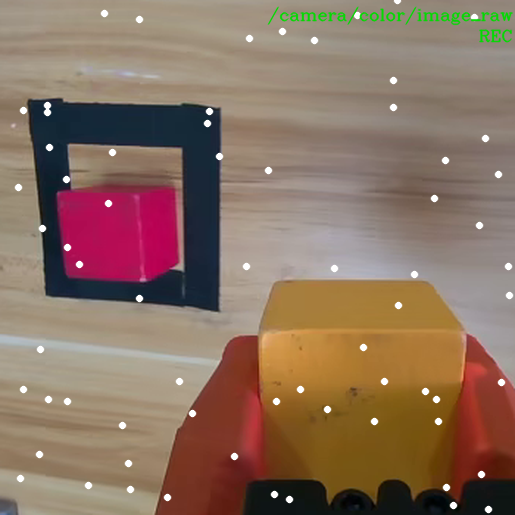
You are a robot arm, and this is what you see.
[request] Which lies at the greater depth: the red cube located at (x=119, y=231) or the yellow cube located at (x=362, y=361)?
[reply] red cube
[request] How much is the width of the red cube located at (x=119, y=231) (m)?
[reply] 0.055
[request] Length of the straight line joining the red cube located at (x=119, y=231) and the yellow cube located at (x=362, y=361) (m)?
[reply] 0.185
